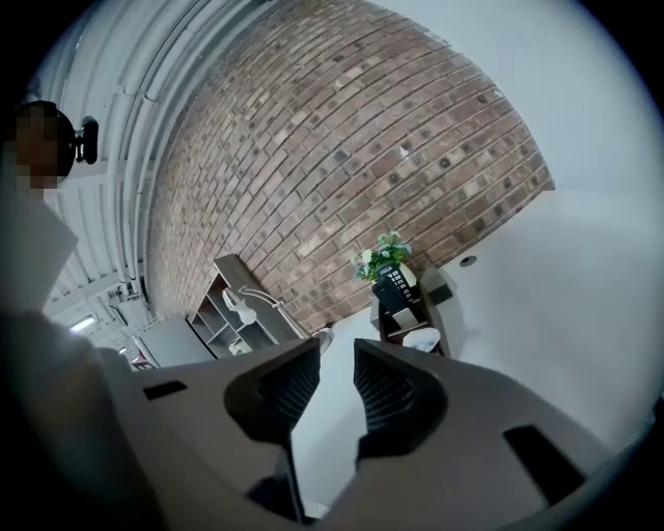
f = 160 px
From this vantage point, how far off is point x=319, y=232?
About 596mm.
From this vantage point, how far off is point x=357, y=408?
About 260mm.
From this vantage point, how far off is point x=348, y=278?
About 624mm.
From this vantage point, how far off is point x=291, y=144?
About 510mm.
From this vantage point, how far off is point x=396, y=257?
About 415mm.
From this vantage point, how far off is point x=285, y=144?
About 514mm.
